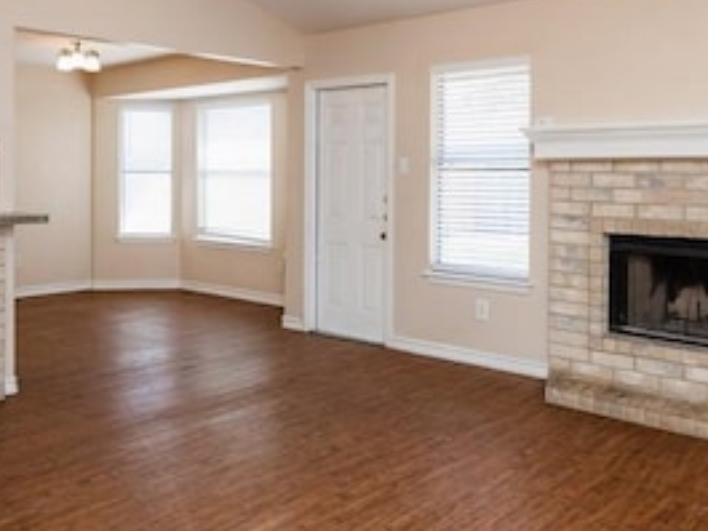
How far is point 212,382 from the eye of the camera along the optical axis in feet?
17.5

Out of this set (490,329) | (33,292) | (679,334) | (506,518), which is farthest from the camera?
(33,292)

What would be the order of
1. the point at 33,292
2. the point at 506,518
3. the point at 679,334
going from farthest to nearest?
the point at 33,292, the point at 679,334, the point at 506,518

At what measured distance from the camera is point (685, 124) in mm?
4650

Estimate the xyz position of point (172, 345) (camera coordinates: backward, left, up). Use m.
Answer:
(-6.45, 1.45, -0.61)

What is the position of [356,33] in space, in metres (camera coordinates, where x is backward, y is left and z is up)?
(-6.37, -0.02, 1.91)

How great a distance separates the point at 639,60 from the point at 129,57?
527 cm

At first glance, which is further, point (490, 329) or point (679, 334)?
point (490, 329)

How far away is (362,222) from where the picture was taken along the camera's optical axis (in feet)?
21.6

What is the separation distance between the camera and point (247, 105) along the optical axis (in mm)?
8566

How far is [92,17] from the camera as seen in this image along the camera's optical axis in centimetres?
516

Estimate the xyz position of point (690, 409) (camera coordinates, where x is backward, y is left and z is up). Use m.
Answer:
(-4.53, -1.86, -0.78)

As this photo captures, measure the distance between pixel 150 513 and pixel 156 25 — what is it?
139 inches

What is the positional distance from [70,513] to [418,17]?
423cm

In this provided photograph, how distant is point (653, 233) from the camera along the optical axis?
15.7ft

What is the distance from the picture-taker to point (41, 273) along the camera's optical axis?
8.84m

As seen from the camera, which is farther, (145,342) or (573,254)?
(145,342)

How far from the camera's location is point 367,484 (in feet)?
12.0

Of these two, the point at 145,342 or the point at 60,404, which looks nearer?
the point at 60,404

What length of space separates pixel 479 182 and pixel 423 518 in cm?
306

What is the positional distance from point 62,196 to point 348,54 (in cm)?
416

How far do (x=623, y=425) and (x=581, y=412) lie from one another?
276 mm

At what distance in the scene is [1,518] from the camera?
3.29 m
